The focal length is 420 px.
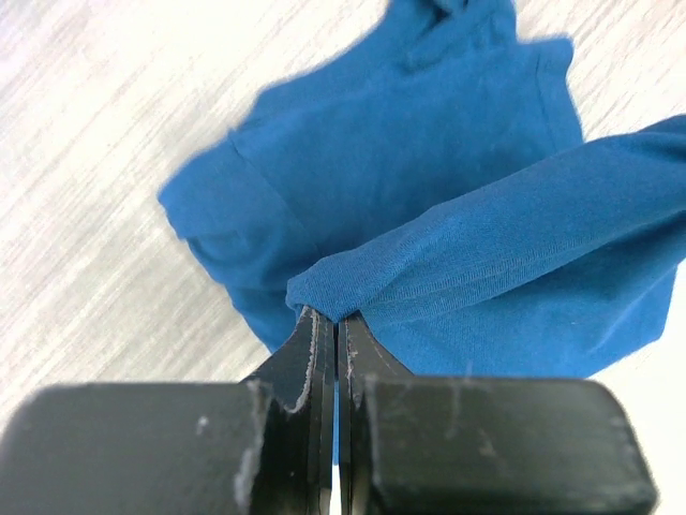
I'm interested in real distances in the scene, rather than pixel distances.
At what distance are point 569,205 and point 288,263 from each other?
0.15 m

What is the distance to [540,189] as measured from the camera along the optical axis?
0.465 ft

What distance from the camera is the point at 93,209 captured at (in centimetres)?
24.7

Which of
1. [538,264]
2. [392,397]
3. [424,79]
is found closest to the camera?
[392,397]

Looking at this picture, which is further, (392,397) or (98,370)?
(98,370)

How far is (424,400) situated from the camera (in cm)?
3.3

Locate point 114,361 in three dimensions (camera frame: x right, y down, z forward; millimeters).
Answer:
(-139, 61, 252)

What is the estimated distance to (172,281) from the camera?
25.1 centimetres

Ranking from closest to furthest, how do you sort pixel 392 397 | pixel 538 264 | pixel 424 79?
pixel 392 397
pixel 538 264
pixel 424 79

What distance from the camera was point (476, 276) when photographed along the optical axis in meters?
0.14

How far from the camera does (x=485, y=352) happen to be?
0.642ft

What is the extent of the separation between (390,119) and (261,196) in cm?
8.6

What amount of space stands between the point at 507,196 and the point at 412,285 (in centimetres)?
4.5

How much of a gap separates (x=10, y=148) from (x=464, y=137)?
0.27 m

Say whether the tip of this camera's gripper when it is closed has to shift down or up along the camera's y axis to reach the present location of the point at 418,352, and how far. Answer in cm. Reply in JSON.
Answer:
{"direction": "down", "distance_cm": 2.3}

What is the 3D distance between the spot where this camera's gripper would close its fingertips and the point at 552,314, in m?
0.11

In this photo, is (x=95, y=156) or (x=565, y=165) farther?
(x=95, y=156)

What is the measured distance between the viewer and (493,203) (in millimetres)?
142

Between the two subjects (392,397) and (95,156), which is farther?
(95,156)

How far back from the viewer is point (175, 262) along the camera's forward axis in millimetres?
250

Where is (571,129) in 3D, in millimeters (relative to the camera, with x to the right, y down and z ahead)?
(135, -77, 247)

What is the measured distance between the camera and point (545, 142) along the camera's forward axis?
0.24m

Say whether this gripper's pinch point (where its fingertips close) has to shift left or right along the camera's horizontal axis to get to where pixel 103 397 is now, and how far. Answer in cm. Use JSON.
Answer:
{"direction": "left", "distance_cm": 1.6}

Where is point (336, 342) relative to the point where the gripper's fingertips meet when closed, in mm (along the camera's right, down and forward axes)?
(1, 2, -45)

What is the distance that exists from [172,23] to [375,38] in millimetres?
119

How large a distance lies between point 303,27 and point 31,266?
0.21 metres

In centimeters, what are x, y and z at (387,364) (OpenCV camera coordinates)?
(0.9, 2.2, 8.9)
